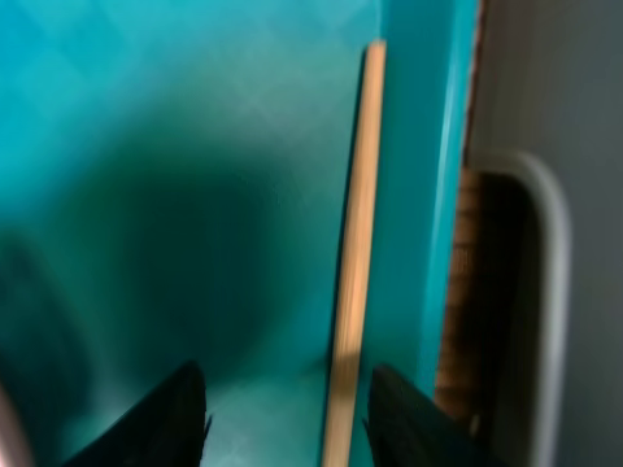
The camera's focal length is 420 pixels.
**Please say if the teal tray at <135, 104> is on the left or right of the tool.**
left

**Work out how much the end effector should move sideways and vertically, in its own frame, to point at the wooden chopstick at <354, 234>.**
right: 1.6 cm / up: 2.9 cm

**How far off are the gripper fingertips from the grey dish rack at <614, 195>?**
7.4 cm

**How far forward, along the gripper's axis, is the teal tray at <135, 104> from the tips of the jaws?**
2.6 cm

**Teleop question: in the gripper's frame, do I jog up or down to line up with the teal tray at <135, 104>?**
up

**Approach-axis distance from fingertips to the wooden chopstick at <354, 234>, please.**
1.9 cm

